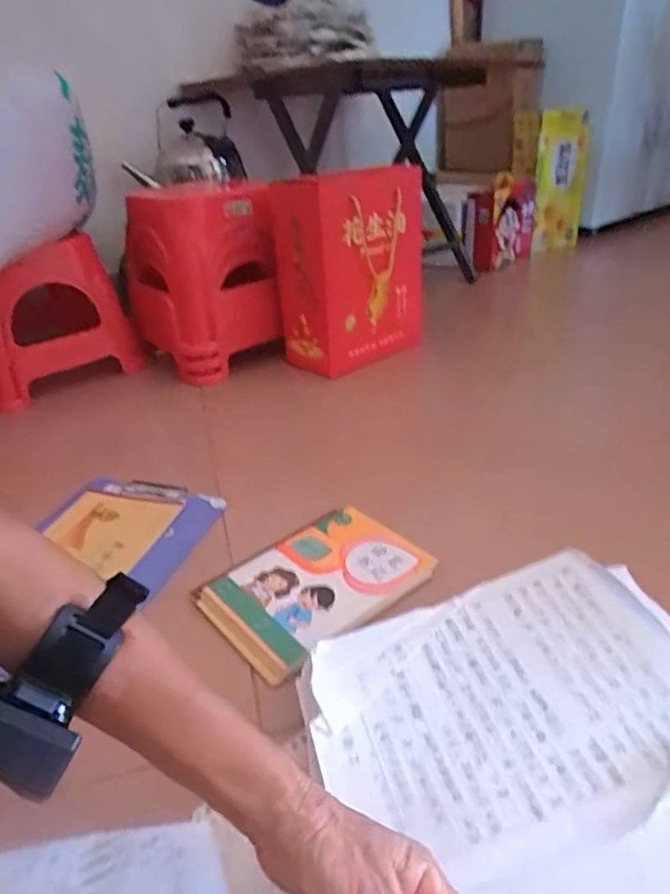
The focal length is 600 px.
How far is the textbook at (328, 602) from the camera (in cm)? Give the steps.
Endpoints: (236, 651), (401, 536)
True size ≈ 20.9 cm
Apparent size = √((401 − 236)² + (651 − 536)²) = 201 px
Distance = focal length × true size ÷ apparent size = 600 × 20.9 ÷ 201 = 62.4 cm
